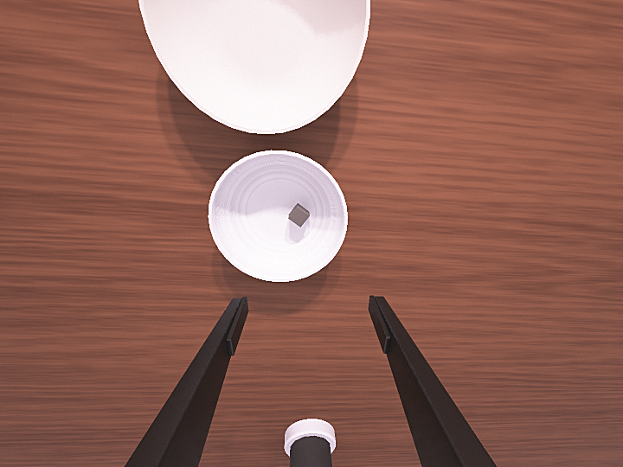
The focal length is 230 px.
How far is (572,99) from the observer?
0.241m

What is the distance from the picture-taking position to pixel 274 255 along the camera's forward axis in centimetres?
27.4

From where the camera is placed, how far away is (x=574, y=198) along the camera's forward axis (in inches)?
11.09

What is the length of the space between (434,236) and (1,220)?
0.491 metres

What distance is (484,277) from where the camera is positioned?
0.317 metres

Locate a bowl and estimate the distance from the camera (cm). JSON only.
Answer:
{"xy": [265, 210], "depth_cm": 26.2}

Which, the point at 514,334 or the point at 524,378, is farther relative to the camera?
the point at 524,378

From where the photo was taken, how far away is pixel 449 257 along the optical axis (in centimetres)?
30.2

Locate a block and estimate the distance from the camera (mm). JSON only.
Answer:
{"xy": [298, 214], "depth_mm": 249}

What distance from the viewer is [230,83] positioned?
0.699ft

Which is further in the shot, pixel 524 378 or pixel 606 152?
pixel 524 378

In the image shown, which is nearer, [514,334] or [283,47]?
[283,47]

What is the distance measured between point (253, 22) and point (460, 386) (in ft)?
1.865

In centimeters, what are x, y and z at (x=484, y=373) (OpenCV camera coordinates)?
(28.6, 23.2, 38.8)

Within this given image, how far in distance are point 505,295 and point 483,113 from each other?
0.248 m

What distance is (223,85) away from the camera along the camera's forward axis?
211mm

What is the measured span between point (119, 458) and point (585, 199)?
0.817 metres

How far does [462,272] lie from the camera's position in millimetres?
312

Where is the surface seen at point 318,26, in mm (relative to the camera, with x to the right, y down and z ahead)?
(6, -179, 203)
